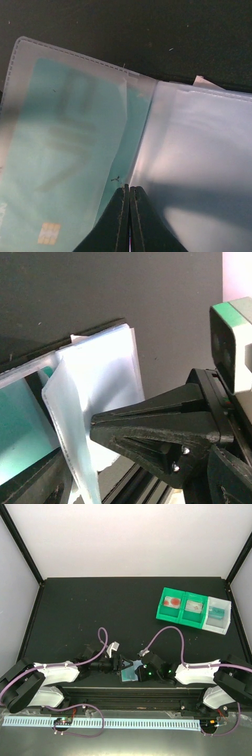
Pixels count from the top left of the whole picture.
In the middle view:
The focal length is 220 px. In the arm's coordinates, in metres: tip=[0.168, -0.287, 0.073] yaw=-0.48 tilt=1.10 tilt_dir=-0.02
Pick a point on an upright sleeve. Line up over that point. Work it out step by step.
Upright sleeve: at (101, 372)
Spot straight below the gripper: (54, 439)
Gap right in the image ~ 0.039 m
Gap up in the image ~ 0.040 m
Image right, in the arm's axes = (cos(yaw), sin(yaw)) = (cos(-0.48), sin(-0.48)) = (0.887, -0.462)
Image up, in the arm's axes = (-sin(yaw), cos(yaw)) = (0.462, 0.887)
Move = gap right * image right + gap up * image up = 0.039 * (0.887, -0.462) + 0.040 * (0.462, 0.887) = (0.053, 0.017) m
Target = tip + move = (0.168, -0.287) + (0.053, 0.017) = (0.221, -0.270) m
Length of the move = sqrt(0.053**2 + 0.017**2) = 0.056 m
Lined up before moving (within 0.02 m)? 0.056 >= 0.02, so no
